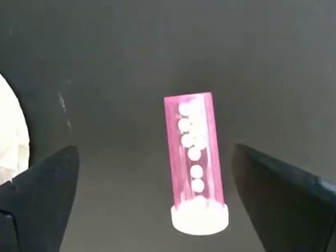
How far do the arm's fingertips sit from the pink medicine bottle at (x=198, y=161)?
1.7 cm.

